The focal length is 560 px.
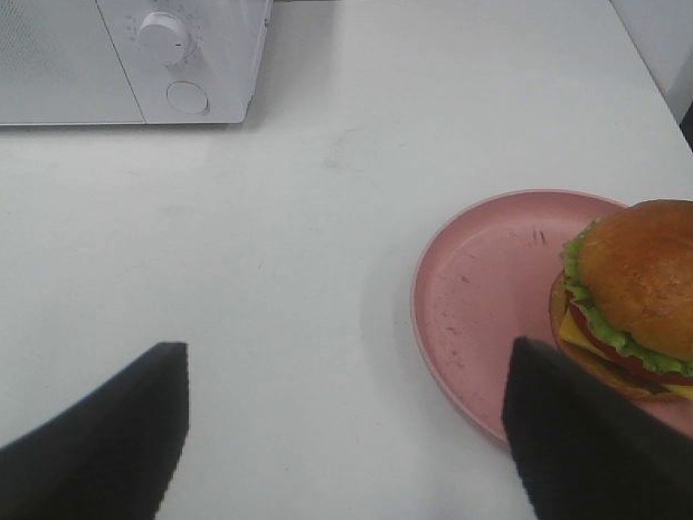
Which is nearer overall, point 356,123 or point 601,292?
point 601,292

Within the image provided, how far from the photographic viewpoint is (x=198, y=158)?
0.51m

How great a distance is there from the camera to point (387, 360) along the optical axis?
0.38 meters

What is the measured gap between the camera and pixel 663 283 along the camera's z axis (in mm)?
291

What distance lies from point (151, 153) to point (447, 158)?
0.894 feet

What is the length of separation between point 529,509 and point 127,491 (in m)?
0.29

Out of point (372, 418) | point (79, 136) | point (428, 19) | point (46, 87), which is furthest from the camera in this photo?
point (428, 19)

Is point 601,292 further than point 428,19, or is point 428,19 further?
point 428,19

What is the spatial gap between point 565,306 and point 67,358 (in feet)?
1.10

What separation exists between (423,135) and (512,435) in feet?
1.40

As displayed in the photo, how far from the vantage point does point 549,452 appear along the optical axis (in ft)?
0.34

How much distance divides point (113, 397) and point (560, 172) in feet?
1.51

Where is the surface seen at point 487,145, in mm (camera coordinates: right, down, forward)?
(129, -104, 505)

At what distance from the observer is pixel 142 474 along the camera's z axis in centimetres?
9.7

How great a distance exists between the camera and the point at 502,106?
1.762 feet

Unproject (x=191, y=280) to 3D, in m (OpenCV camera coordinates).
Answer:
(-0.119, 0.015, 0.429)

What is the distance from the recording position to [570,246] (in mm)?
361

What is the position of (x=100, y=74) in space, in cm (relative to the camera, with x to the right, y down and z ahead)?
(-21.1, -15.9, 47.5)

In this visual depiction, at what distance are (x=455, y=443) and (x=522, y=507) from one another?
49mm

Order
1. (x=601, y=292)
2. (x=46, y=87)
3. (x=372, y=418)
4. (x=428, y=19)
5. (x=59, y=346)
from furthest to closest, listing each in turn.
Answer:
(x=428, y=19) → (x=46, y=87) → (x=59, y=346) → (x=372, y=418) → (x=601, y=292)

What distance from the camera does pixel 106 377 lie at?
15.14 inches

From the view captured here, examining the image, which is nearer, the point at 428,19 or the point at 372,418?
the point at 372,418

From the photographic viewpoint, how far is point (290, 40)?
618mm
